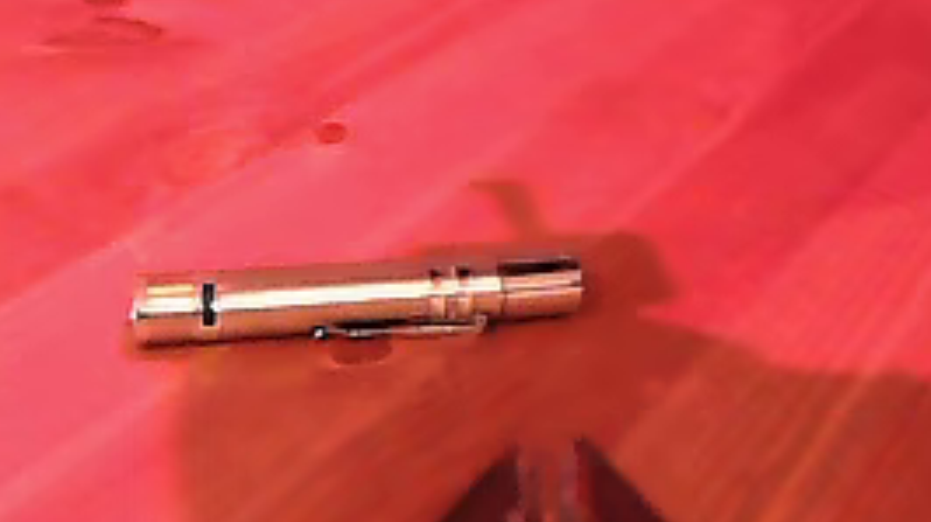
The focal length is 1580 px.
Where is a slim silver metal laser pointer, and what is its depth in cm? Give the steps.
Pixel: (355, 306)
Opposite edges: (129, 314), (587, 286)
Apparent span = sqrt((587 - 129)^2 + (314 - 286)^2) = 459 px
Real span: about 11.2 cm
Depth = focal length * real span / apparent span = 1580 * 11.2 / 459 = 38.6 cm
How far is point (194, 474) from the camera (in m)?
0.345
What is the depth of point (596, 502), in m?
0.117
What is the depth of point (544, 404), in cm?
37.8
